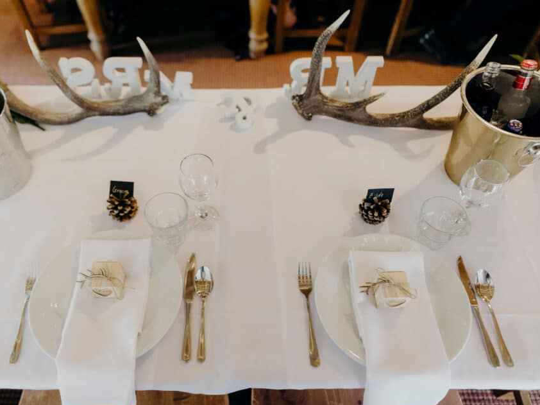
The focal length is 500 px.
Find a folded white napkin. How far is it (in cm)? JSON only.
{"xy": [104, 331], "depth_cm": 79.8}
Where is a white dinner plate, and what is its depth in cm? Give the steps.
Pixel: (343, 304)
Endpoints: (314, 284), (469, 305)
Size in the image = sqrt((469 - 314)**2 + (305 - 284)**2) = 156 px
Real size ~ 26.7 cm
Distance = focal length * real size / size in the image = 500 * 26.7 / 156 = 85.6 cm
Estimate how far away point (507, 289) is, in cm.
88.6
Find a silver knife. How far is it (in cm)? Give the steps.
Pixel: (477, 313)
Endpoints: (458, 258), (496, 366)
Size in the image = sqrt((496 - 458)**2 + (366 - 258)**2) = 114 px
Real size ~ 19.8 cm
Distance = focal length * real size / size in the image = 500 * 19.8 / 114 = 86.8 cm
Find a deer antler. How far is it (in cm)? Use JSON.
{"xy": [83, 103], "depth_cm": 109.4}
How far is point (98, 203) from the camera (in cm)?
99.8
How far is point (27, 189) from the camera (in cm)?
101.8
